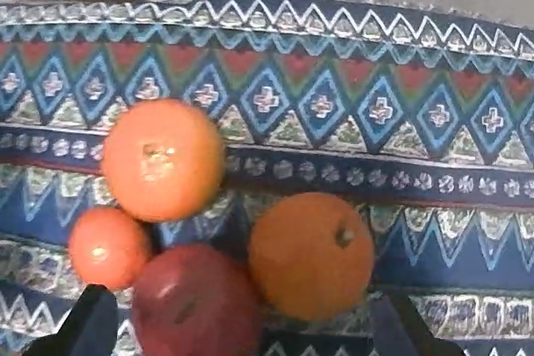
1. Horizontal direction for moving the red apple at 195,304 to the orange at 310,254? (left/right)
right
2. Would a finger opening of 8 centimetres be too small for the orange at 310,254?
no
